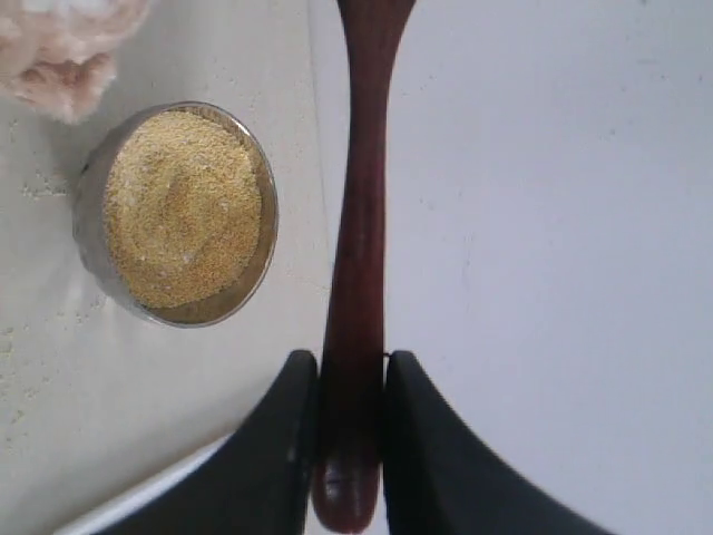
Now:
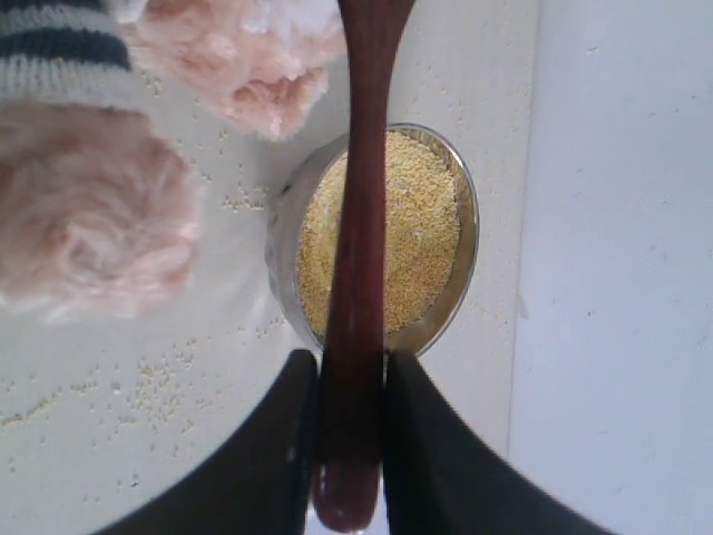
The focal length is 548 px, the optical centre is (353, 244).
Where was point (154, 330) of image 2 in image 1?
out of view
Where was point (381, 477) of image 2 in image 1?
on the gripper
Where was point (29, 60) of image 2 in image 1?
out of view
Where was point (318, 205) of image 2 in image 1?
[119, 179]
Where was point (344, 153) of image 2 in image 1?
[139, 130]
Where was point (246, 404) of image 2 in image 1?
[77, 387]
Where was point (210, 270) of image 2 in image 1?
[17, 259]
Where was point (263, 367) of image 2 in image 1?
[89, 349]
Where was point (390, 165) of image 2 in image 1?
[187, 143]
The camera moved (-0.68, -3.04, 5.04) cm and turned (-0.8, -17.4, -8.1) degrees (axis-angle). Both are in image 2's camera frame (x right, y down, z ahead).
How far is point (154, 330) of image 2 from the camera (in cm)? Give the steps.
Same point in image 1: out of view, so can't triangulate
Depth by eye ≈ 28.8 cm
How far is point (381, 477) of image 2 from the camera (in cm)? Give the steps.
Same point in image 1: it moves with the camera, so can't triangulate
Depth by eye ≈ 10.7 cm
